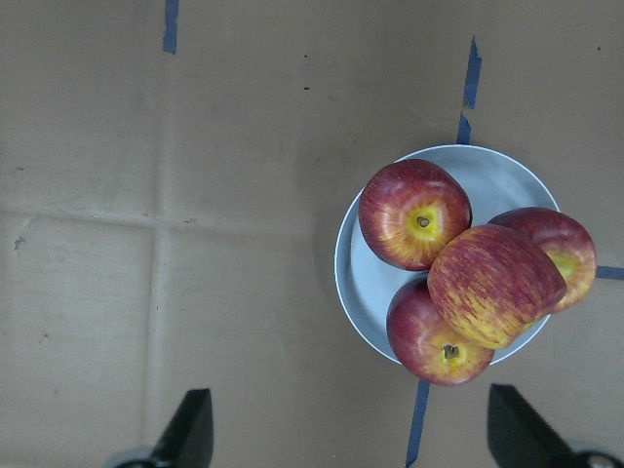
[request] How far ahead along the tool axis is the silver plate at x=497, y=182 from the TCP? (Unit: centimeters) Just the number.
[reply] 20.3
[request] I'm aiming for the silver plate: left or right from here?
[reply] right
[request] To line the tool tip up with the silver plate, do you move up or down in the image?
[reply] up
